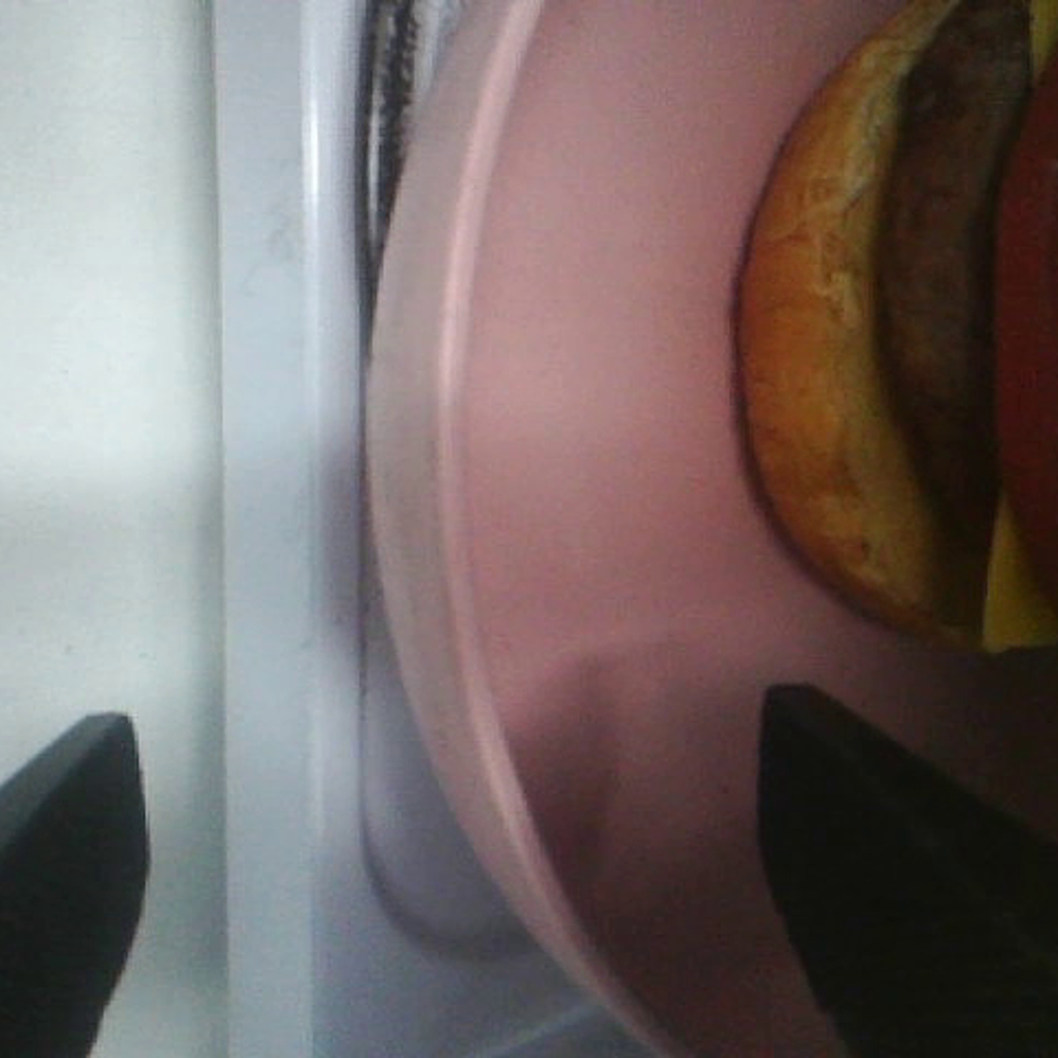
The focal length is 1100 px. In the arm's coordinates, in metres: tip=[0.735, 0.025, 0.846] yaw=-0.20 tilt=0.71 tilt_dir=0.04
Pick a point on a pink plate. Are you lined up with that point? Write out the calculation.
Pink plate: at (598, 600)
Going straight down, the gripper lands at: (441, 774)
Gap right in the image ≈ 0.047 m
Gap up in the image ≈ 0.005 m
Image right, in the arm's axes = (cos(yaw), sin(yaw)) = (cos(-0.20), sin(-0.20)) = (0.980, -0.199)
Image up, in the arm's axes = (-sin(yaw), cos(yaw)) = (0.199, 0.980)
Move = gap right × image right + gap up × image up = 0.047 × (0.980, -0.199) + 0.005 × (0.199, 0.980) = (0.047, -0.004) m
Goal = tip + move = (0.735, 0.025) + (0.047, -0.004) = (0.782, 0.021) m
Length of the move = √(0.047² + (-0.004)²) = 0.047 m
Lined up (within 0.02 m)? 0.047 ≥ 0.02, so no
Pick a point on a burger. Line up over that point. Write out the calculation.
Burger: at (940, 287)
Going straight down, the gripper lands at: (441, 774)
Gap right in the image ≈ 0.070 m
Gap up in the image ≈ 0.052 m
Image right, in the arm's axes = (cos(yaw), sin(yaw)) = (cos(-0.20), sin(-0.20)) = (0.980, -0.199)
Image up, in the arm's axes = (-sin(yaw), cos(yaw)) = (0.199, 0.980)
Move = gap right × image right + gap up × image up = 0.070 × (0.980, -0.199) + 0.052 × (0.199, 0.980) = (0.079, 0.037) m
Goal = tip + move = (0.735, 0.025) + (0.079, 0.037) = (0.814, 0.062) m
Length of the move = √(0.079² + 0.037²) = 0.087 m
Lined up to begin with (within 0.02 m)? 0.087 ≥ 0.02, so no
